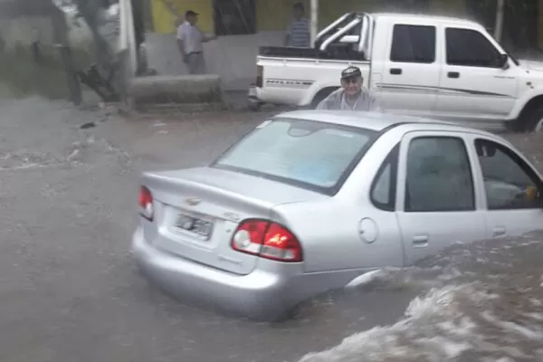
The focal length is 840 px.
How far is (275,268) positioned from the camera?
482 cm

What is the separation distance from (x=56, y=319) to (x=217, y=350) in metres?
1.35

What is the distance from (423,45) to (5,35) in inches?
409

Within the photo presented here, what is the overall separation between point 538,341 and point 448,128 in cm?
199

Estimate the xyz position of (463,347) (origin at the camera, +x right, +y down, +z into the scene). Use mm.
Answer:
(991, 861, 4340)

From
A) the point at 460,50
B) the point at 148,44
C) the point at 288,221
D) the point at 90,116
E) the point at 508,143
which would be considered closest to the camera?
the point at 288,221

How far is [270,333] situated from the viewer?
5000mm

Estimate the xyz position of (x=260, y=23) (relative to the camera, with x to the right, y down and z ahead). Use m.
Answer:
(-0.26, -3.57, 19.16)

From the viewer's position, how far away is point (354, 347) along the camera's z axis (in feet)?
14.8

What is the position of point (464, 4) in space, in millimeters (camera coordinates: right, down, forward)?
(4571, -4186, 19922)

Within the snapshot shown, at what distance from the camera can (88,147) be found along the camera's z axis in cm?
1212

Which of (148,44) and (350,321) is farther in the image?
(148,44)

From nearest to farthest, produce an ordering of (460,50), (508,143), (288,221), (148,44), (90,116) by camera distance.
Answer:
(288,221)
(508,143)
(460,50)
(90,116)
(148,44)

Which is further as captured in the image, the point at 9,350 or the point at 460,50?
the point at 460,50

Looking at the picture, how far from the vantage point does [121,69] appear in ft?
55.8

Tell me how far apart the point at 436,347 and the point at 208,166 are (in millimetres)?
2373

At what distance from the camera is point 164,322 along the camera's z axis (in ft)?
17.8

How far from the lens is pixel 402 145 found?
5555 millimetres

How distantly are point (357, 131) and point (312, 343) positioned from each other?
158 cm

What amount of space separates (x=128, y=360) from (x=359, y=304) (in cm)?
141

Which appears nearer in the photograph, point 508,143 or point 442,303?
point 442,303

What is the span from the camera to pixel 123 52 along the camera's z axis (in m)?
16.8

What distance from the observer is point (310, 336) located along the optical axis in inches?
194
